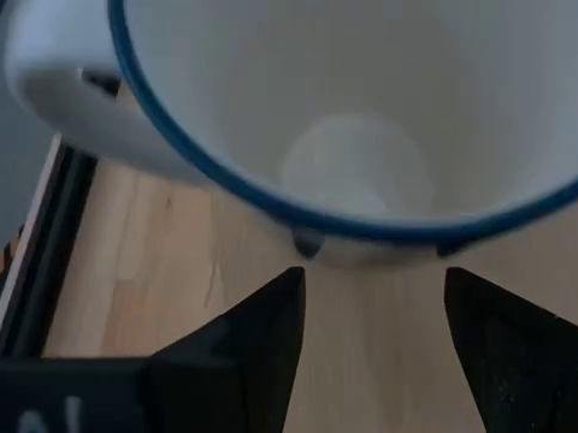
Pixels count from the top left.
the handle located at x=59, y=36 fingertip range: 9.1 cm
